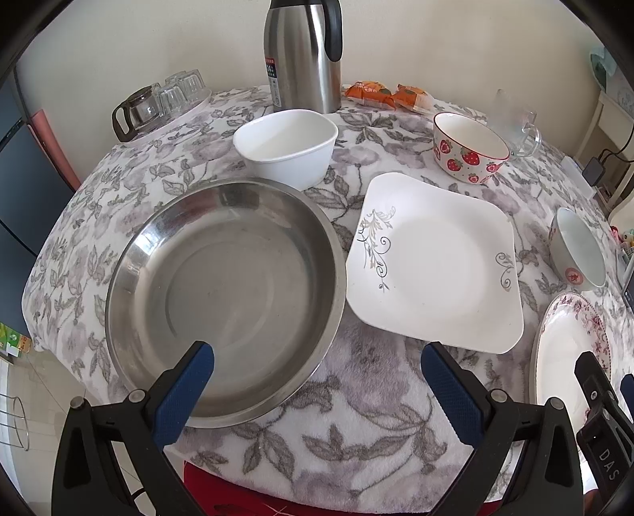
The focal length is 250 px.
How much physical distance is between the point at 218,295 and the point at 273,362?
8.2 cm

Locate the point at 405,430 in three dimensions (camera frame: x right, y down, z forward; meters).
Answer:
(0.068, 0.129, 0.143)

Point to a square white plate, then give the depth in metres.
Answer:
[433, 262], 0.214 metres

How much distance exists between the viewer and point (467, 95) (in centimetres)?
43.2

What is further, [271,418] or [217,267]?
[217,267]

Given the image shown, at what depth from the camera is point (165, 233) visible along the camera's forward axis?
0.781ft

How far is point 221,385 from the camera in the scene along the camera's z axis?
169mm

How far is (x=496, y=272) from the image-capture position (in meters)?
0.20

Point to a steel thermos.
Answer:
[305, 54]

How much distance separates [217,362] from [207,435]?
0.07 meters

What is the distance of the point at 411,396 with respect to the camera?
6.19 inches

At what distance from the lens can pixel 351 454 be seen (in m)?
0.14

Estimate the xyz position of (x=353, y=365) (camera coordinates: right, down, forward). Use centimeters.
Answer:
(2.9, 8.2, 17.5)

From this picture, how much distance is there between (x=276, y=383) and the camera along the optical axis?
155 millimetres

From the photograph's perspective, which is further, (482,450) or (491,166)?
(491,166)

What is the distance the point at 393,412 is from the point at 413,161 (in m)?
0.30

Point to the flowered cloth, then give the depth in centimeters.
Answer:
(357, 430), 14.7 centimeters

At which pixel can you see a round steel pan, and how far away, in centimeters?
(225, 294), 21.3 centimeters

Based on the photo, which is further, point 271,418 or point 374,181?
point 374,181

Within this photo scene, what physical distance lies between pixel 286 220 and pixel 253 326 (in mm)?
107

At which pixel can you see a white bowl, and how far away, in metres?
(287,146), 0.309 metres

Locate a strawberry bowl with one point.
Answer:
[469,148]

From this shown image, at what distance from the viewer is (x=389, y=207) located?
237 mm
